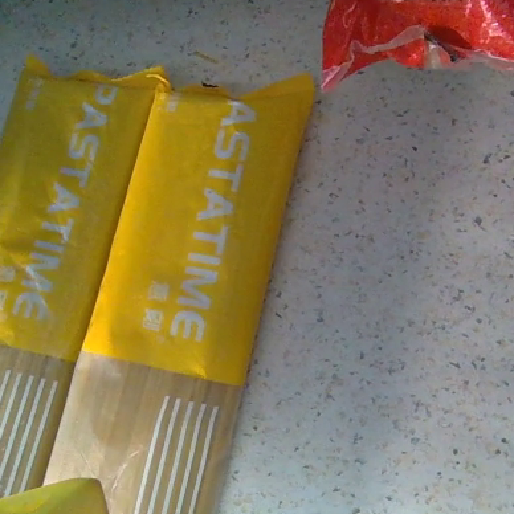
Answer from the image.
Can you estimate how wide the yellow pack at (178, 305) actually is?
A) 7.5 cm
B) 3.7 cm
A)

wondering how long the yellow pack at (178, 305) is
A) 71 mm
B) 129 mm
B)

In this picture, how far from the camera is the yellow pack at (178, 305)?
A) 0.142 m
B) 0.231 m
B)

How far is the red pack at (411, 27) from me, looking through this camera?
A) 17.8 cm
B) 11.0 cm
A)

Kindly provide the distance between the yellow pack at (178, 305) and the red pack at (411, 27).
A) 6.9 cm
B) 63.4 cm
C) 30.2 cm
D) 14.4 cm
D)

